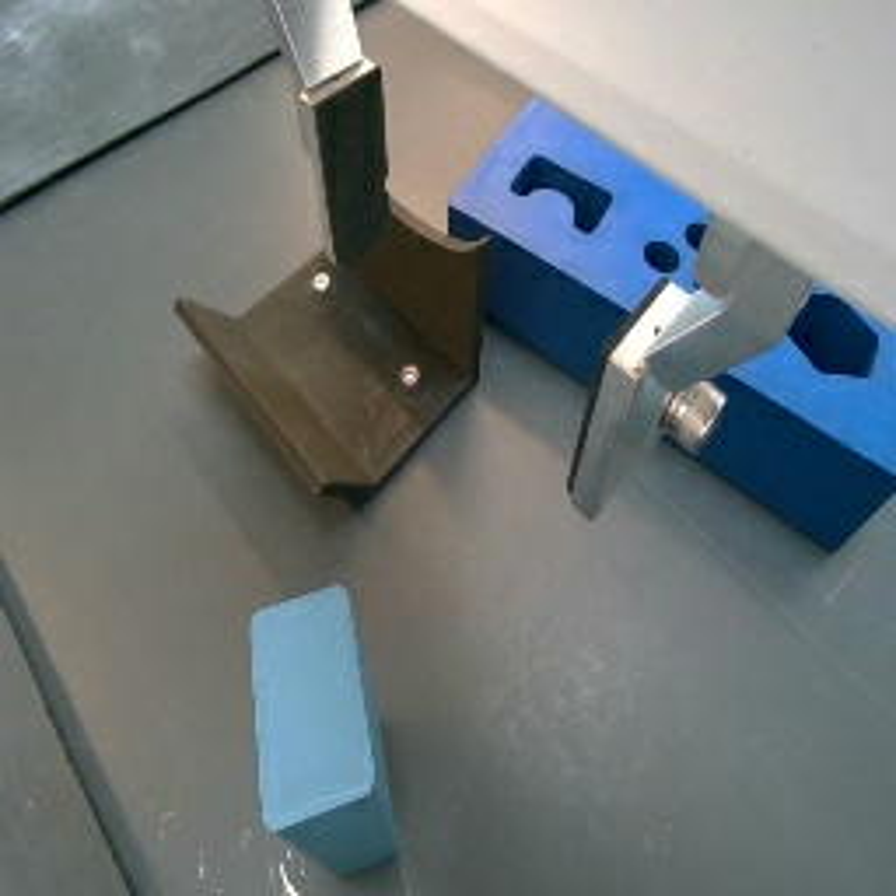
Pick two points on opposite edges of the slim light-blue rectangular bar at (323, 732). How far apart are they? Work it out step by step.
Actual size ~ 2.7 cm
Opposite edges: (261, 743), (375, 724)
Size in pixels = sqrt((375 - 261)**2 + (743 - 724)**2) = 116 px
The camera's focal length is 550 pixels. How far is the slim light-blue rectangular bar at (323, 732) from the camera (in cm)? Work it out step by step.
Depth = focal length * actual size / size in pixels = 550 * 2.7 / 116 = 12.8 cm
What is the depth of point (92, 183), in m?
0.381
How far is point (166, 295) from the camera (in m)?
0.334
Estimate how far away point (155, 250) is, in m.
0.351
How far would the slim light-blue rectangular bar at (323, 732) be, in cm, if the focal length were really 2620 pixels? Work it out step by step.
Depth = focal length * actual size / size in pixels = 2620 * 2.7 / 116 = 61.0 cm
